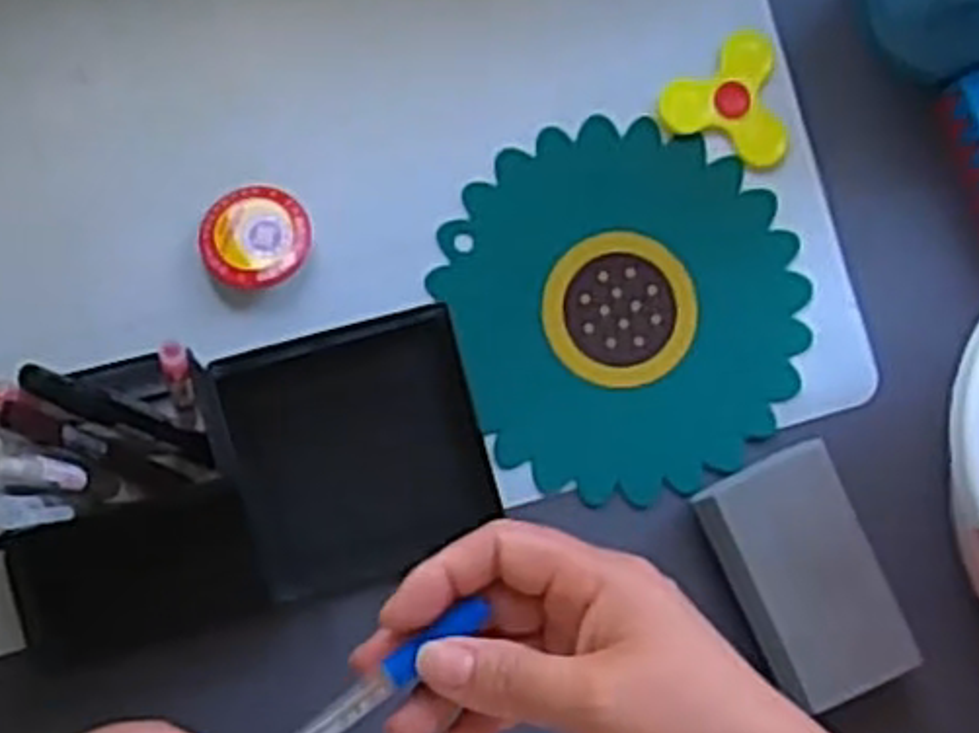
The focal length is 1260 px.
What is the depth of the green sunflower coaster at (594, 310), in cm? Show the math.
Endpoints: (597, 115), (597, 507)
Physical size ≈ 17.9 cm
Size in the image = 507 - 115 = 392 px
Distance = focal length * physical size / size in the image = 1260 * 17.9 / 392 = 57.5 cm
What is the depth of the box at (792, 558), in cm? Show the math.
Endpoints: (753, 464), (862, 696)
Physical size ≈ 11.3 cm
Size in the image = sqrt((862 - 753)^2 + (696 - 464)^2) = 256 px
Distance = focal length * physical size / size in the image = 1260 * 11.3 / 256 = 55.6 cm
